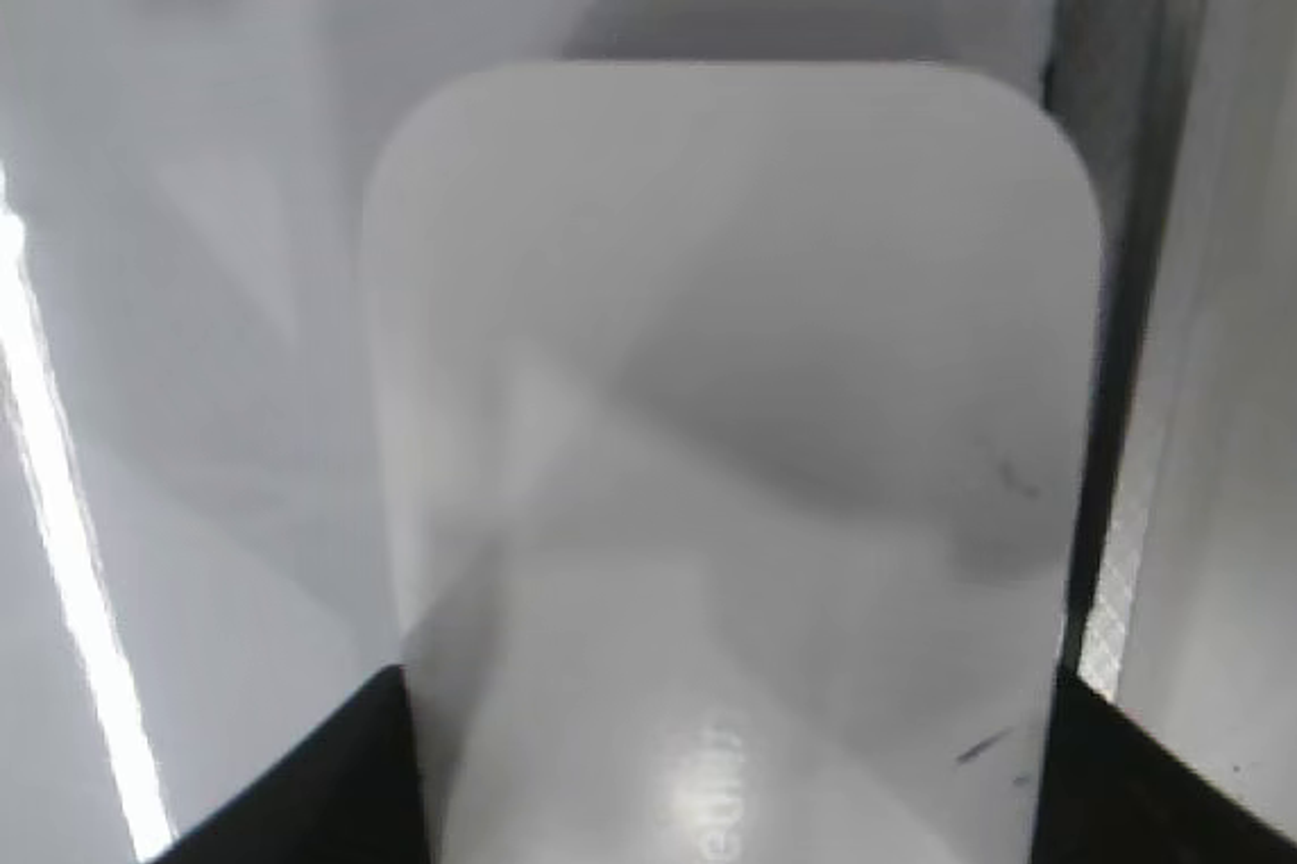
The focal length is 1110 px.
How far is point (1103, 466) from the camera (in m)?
0.132
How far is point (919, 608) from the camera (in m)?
0.104
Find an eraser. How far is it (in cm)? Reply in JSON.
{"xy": [726, 454], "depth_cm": 10.0}
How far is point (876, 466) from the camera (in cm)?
9.9
